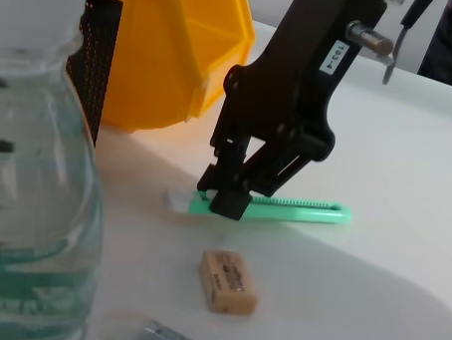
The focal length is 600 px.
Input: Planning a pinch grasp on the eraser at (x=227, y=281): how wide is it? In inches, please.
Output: Around 0.9 inches.
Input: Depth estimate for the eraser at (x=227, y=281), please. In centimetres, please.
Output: Around 29.8 centimetres.
